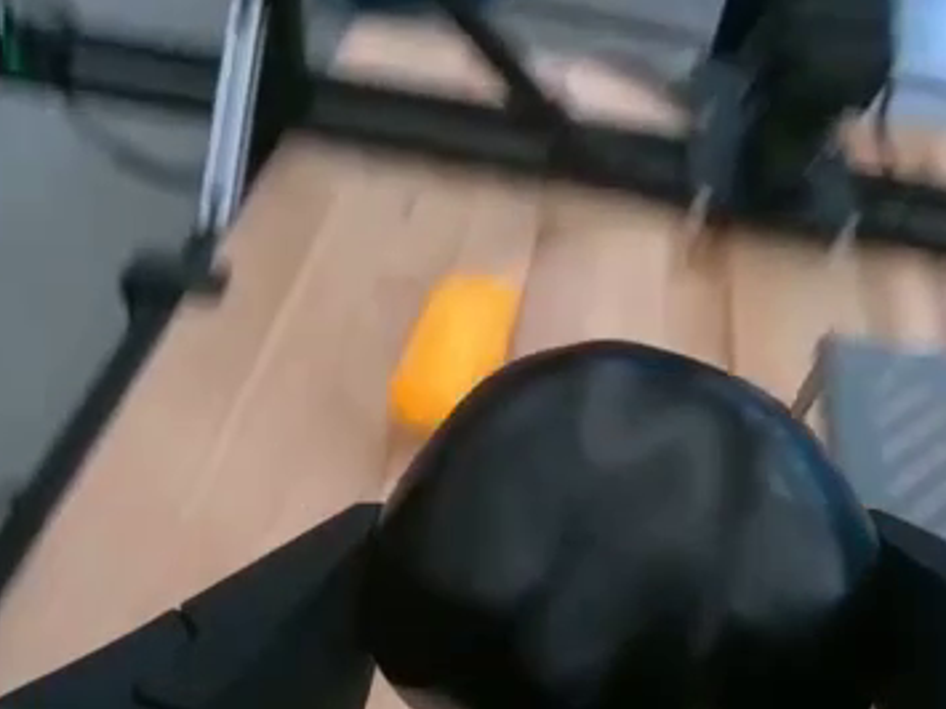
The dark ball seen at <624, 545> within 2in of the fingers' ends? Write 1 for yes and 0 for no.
1
